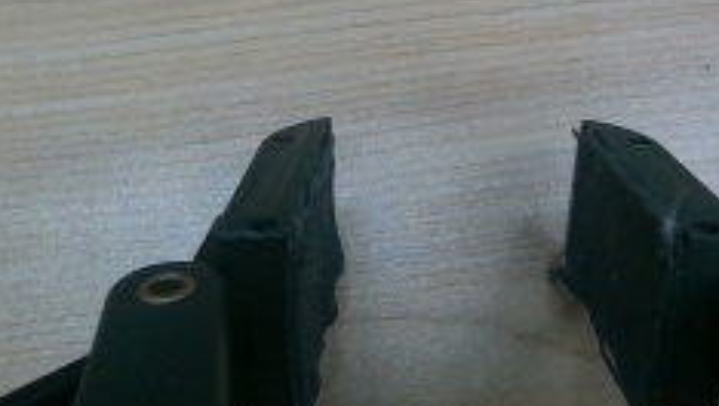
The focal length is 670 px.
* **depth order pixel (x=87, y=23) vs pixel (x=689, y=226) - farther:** pixel (x=87, y=23)
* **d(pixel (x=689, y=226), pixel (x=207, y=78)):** 4 in
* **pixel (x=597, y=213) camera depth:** 3 in
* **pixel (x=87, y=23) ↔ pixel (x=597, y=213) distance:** 4 in
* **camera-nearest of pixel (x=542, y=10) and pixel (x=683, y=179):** pixel (x=683, y=179)
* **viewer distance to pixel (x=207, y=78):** 5 in
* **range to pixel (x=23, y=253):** 5 in
